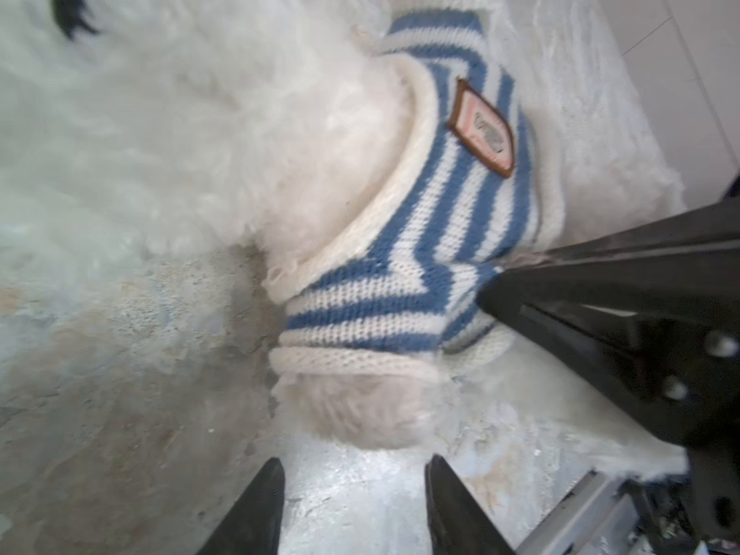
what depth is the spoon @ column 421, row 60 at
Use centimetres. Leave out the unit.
Not in view

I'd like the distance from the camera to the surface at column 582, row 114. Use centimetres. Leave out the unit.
38.0

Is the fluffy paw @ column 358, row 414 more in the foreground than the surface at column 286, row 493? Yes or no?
Yes

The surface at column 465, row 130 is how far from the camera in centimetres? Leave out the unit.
11.6

